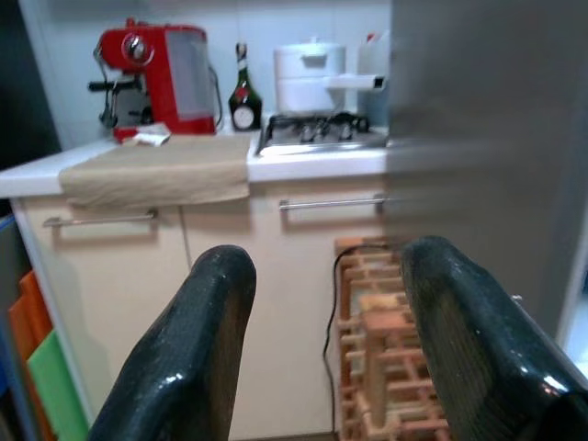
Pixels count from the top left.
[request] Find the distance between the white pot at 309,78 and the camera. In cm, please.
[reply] About 90 cm
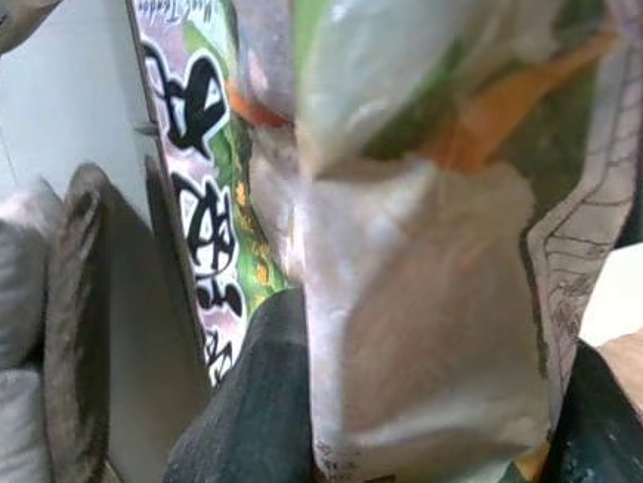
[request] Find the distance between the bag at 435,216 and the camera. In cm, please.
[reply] About 6 cm
